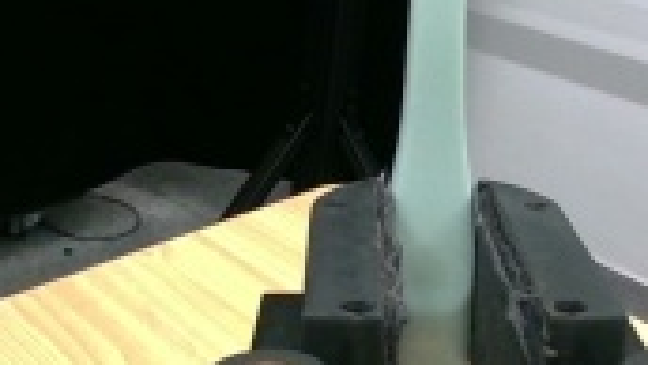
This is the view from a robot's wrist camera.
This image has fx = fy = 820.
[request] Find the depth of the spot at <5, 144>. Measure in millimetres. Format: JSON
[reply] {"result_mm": 1451}
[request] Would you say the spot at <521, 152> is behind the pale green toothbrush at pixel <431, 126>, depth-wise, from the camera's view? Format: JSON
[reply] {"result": true}
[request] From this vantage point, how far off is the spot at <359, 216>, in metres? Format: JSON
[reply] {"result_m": 0.096}
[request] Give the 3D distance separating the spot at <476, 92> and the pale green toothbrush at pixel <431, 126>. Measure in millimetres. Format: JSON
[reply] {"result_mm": 1653}
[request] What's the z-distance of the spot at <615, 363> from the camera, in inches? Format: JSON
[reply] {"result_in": 2.9}
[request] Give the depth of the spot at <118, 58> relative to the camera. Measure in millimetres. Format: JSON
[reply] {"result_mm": 1522}
